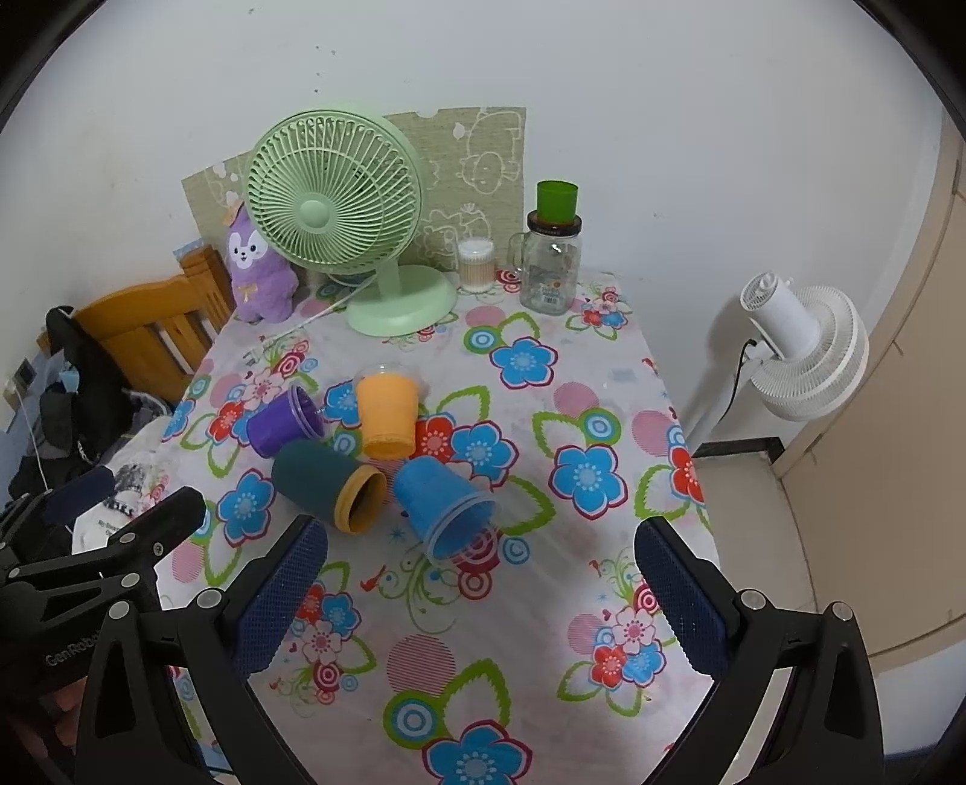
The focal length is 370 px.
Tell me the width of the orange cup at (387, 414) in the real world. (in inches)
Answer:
~2.4in.
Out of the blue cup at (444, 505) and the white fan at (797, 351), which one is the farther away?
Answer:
The white fan.
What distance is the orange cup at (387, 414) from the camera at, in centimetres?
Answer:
~35.4cm.
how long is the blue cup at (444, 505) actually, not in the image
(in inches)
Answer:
~3.5in.
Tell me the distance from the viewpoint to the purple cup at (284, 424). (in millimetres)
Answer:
~348mm.
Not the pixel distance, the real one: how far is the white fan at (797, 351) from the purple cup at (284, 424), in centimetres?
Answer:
~80.0cm.
